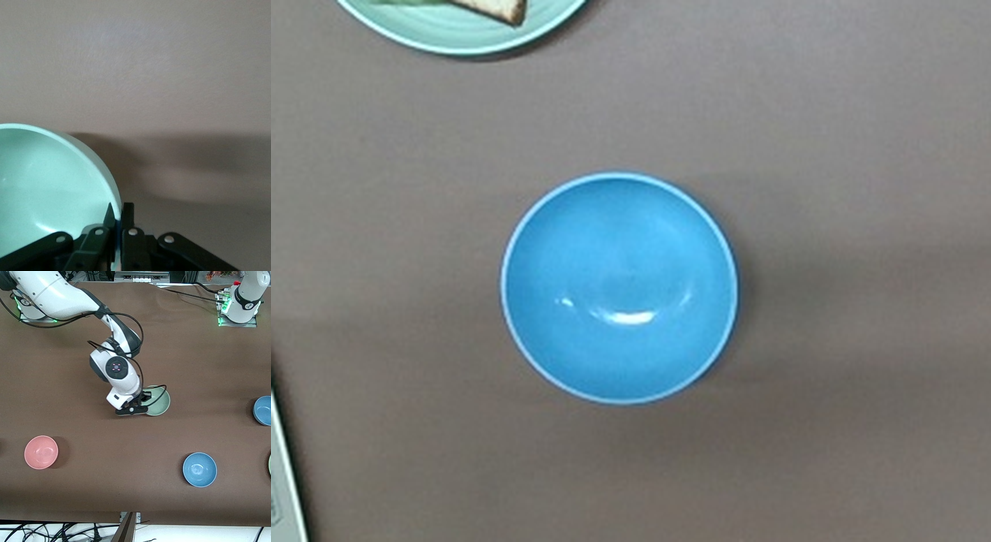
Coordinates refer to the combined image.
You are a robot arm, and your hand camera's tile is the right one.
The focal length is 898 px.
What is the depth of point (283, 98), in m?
0.547
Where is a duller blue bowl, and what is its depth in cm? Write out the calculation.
Location: (620, 288)
Endpoints: (535, 204), (704, 373)
Size in pixels = sqrt((704 - 535)**2 + (373 - 204)**2) = 239 px
True size ~ 13.7 cm
Depth = focal length * true size / size in pixels = 898 * 13.7 / 239 = 51.5 cm
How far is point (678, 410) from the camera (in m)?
0.576
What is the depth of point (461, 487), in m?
0.587
